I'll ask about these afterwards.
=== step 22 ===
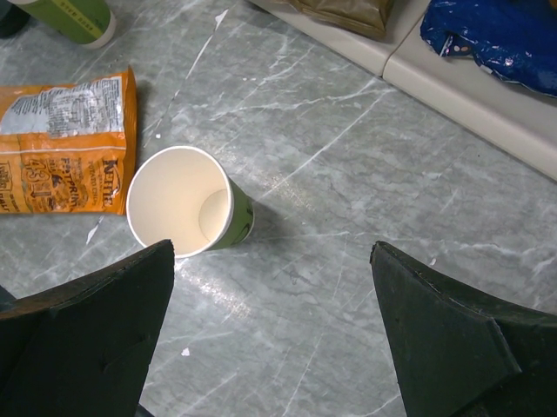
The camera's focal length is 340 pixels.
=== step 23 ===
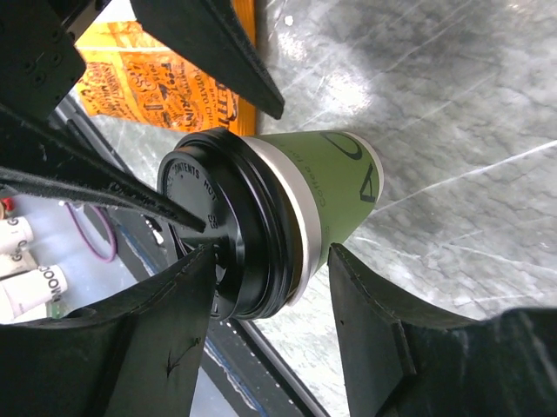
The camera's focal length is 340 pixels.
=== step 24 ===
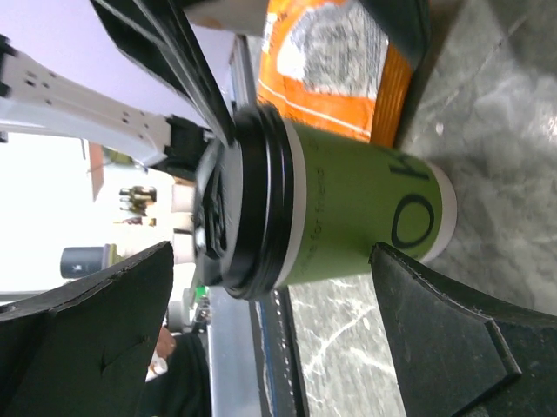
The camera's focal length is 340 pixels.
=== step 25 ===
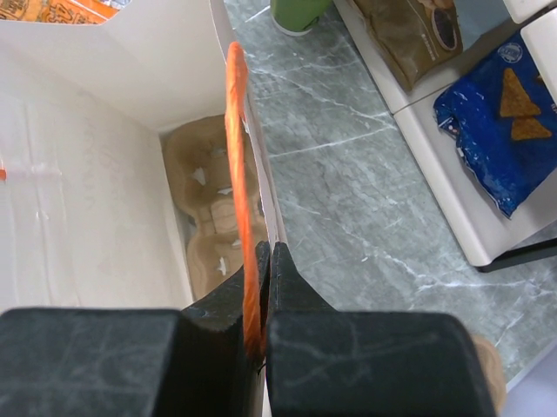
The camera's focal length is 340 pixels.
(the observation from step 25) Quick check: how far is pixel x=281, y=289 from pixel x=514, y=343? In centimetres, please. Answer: 52.2
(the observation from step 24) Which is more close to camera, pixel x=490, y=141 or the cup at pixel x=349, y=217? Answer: cup at pixel x=349, y=217
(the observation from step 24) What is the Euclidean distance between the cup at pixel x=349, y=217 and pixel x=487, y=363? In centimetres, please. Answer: 8.0
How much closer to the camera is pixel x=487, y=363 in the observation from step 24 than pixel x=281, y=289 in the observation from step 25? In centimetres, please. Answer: 2.7
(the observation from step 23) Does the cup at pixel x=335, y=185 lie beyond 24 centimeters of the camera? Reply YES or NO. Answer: NO
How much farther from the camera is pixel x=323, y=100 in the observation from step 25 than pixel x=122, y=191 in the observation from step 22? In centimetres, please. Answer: 6.2
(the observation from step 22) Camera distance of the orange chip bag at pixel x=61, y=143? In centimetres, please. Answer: 38.9
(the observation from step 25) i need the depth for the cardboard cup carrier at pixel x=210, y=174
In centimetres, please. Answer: 37.2
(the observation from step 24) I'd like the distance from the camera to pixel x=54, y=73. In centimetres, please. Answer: 38.2
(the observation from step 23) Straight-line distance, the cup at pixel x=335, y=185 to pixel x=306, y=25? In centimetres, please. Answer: 12.4
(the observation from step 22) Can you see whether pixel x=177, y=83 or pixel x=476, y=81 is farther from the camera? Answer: pixel x=177, y=83
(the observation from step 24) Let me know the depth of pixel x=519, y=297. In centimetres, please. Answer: 14.5
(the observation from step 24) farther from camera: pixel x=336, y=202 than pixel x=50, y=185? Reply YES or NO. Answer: NO
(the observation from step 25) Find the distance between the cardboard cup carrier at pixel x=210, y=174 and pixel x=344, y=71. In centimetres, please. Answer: 23.0
